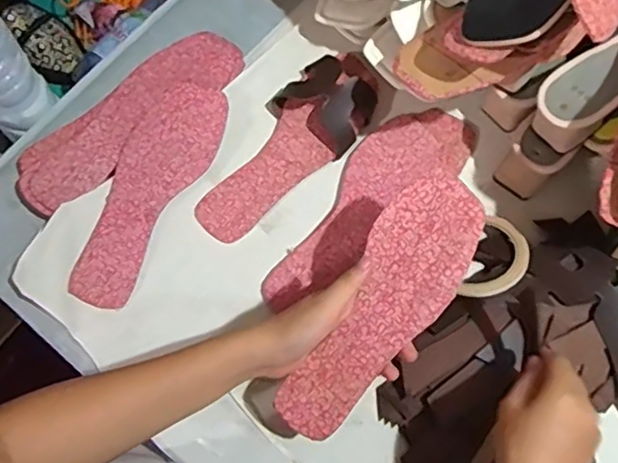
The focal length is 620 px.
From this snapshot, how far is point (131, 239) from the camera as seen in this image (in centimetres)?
60.8

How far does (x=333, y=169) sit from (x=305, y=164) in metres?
0.029

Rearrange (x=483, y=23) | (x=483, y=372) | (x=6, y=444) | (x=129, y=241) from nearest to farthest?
(x=6, y=444) < (x=483, y=23) < (x=483, y=372) < (x=129, y=241)

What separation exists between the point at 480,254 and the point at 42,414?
41.1 cm

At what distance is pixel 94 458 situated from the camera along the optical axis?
43.2 centimetres

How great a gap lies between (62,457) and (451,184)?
352mm

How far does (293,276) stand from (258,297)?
0.040 meters

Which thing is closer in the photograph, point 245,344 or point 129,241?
point 245,344

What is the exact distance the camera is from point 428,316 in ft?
1.653

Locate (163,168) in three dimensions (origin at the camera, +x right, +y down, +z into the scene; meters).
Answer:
(-0.147, -0.064, 0.627)

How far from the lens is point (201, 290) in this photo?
1.991ft

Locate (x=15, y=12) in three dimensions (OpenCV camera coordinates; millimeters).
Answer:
(-389, -291, 822)

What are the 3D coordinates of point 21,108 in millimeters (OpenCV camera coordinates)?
(-316, -136, 680)

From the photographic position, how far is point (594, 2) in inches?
17.18

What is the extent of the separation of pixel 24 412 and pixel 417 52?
1.418 ft

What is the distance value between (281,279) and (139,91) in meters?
0.252

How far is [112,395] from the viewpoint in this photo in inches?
17.11

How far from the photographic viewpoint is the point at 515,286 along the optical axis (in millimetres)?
564

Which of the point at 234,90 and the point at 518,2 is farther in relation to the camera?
the point at 234,90

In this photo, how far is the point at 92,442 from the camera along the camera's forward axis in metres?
0.425

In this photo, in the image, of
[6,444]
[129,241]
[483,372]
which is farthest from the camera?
[129,241]

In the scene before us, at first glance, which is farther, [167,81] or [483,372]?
[167,81]

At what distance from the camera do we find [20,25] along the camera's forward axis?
0.820 metres
